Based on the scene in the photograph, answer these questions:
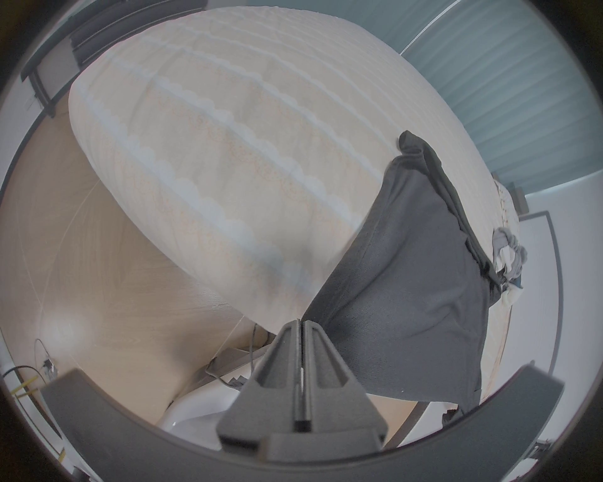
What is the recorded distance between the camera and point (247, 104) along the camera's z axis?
13.6 centimetres

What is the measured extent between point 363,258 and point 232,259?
11.2 centimetres

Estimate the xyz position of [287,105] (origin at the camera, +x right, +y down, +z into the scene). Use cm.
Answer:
(-1.5, -15.4, 15.3)

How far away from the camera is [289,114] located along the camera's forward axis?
152mm

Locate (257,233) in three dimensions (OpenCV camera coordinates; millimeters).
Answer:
(-34, -6, 126)

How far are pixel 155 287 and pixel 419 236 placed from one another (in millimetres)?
645

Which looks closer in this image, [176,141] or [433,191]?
[176,141]

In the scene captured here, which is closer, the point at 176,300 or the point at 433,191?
the point at 433,191

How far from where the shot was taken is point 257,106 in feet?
0.458

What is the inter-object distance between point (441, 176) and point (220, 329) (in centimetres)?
66.0

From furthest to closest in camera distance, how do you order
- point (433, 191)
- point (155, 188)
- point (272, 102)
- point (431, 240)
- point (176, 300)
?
point (176, 300) → point (433, 191) → point (431, 240) → point (272, 102) → point (155, 188)

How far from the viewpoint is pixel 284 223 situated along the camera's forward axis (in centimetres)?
13.4

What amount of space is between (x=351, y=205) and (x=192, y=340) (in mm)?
588

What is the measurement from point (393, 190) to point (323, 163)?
0.313ft

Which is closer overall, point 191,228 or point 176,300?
point 191,228

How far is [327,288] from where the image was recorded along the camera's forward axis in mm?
132

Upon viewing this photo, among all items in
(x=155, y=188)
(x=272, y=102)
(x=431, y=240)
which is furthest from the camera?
(x=431, y=240)

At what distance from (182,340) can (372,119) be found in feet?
2.410

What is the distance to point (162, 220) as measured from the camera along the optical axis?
0.107 m

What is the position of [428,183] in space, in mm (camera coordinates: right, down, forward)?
(200, -90, 208)

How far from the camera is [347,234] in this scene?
152 mm

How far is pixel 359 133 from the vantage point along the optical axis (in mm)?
184

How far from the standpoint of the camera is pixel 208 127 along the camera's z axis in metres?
0.119
